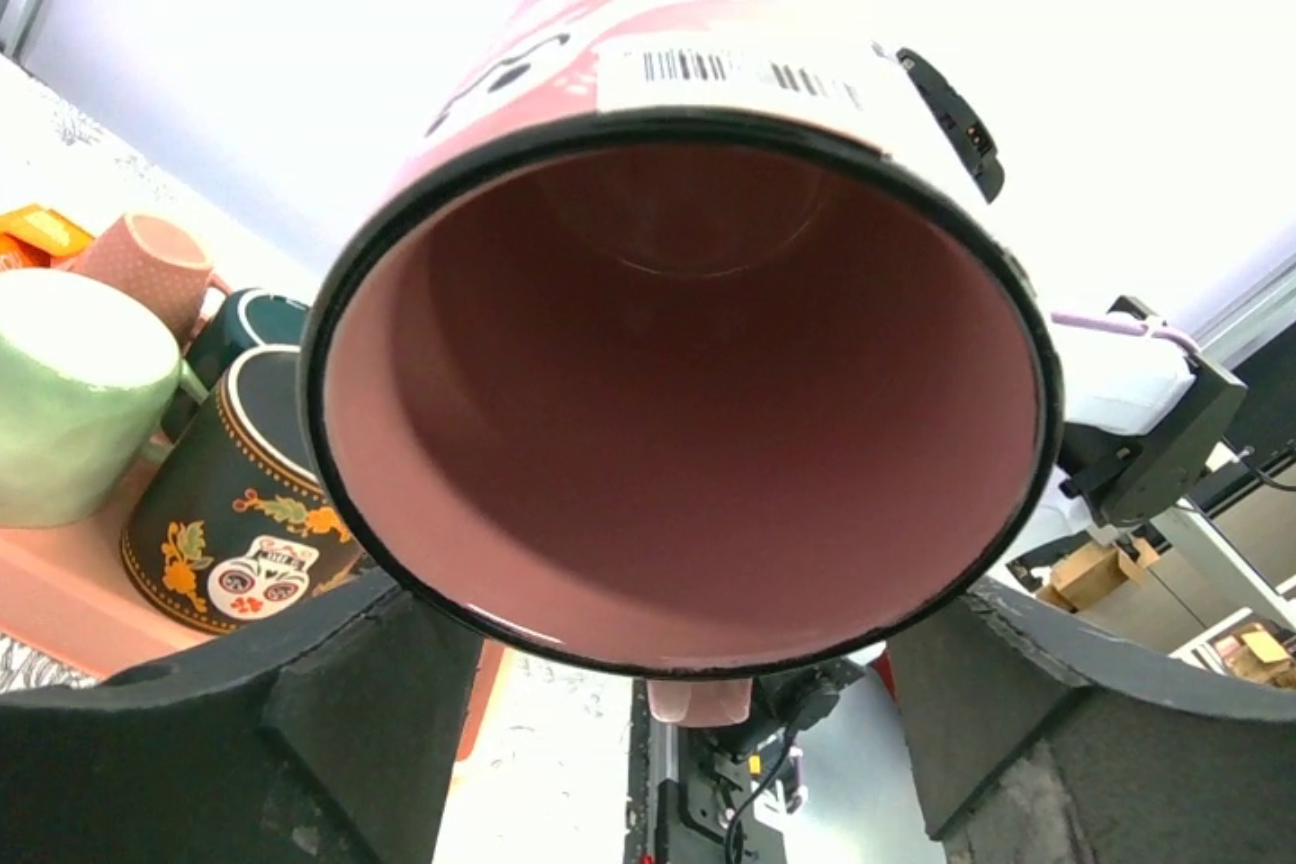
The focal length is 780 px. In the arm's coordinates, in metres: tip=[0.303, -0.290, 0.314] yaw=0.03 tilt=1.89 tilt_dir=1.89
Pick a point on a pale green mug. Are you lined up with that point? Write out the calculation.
Pale green mug: pixel (60, 373)
Where the gripper would land if lowered straight down: below the image
Offset right in the image ≈ -0.176 m
Offset up in the image ≈ 0.167 m
Image right, in the arm's axes = (cos(yaw), sin(yaw)) = (cos(0.03), sin(0.03)) = (1.000, 0.030)
Image up, in the arm's axes = (-sin(yaw), cos(yaw)) = (-0.030, 1.000)
Move = offset right × image right + offset up × image up = -0.176 × (1.000, 0.030) + 0.167 × (-0.030, 1.000) = (-0.181, 0.162) m
Target = tip + move = (0.303, -0.290) + (-0.181, 0.162) = (0.122, -0.128) m
Length of the move = √((-0.181)² + 0.162²) = 0.243 m
Lined up (within 0.02 m)? 0.243 ≥ 0.02, so no
